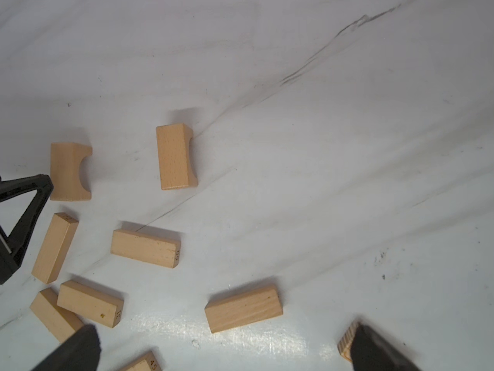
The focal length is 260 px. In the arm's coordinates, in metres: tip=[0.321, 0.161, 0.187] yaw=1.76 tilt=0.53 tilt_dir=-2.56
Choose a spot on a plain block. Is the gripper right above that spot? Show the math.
Plain block: pixel (91, 304)
Spot straight below the gripper: (259, 248)
Error right in the picture: about -0.186 m
Error up in the picture: about -0.062 m
Picture right, in the arm's axes = (cos(yaw), sin(yaw)) = (cos(1.76), sin(1.76)) = (-0.188, 0.982)
Picture up, in the arm's axes = (-sin(yaw), cos(yaw)) = (-0.982, -0.188)
Move = error right * picture right + error up * picture up = -0.186 * (-0.188, 0.982) + (-0.062) * (-0.982, -0.188) = (0.096, -0.171) m
Target = tip + move = (0.321, 0.161) + (0.096, -0.171) = (0.417, -0.010) m
Distance to move = sqrt(0.096^2 + (-0.171)^2) = 0.196 m
Lined up (within 0.02 m)? 0.196 >= 0.02, so no
